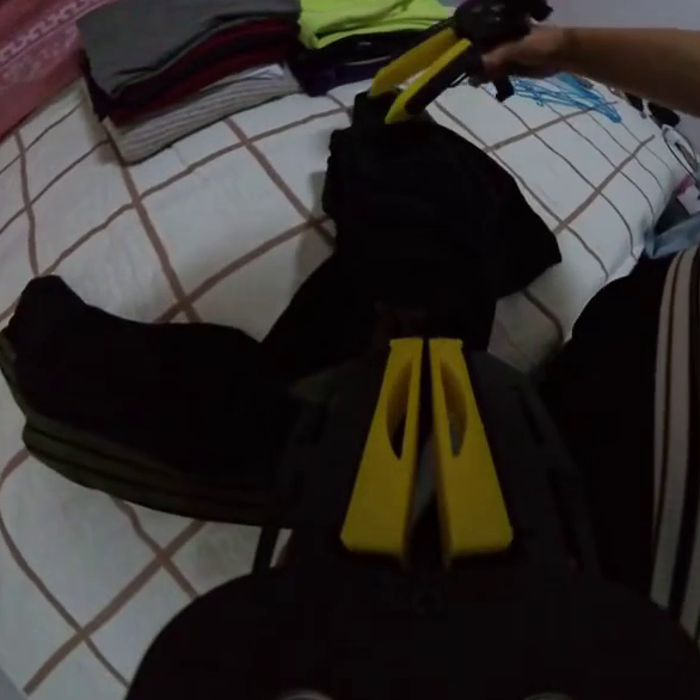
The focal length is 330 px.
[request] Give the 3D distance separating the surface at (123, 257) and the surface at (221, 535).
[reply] about 39.8 centimeters
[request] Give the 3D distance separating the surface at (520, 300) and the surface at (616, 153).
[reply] about 90.5 centimeters
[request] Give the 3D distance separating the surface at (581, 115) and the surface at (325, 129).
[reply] about 99.3 centimeters
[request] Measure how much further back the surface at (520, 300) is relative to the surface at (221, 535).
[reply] about 19.9 centimeters
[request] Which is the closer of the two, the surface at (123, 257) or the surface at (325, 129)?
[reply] the surface at (123, 257)
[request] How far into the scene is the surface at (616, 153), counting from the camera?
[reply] about 79.5 centimeters
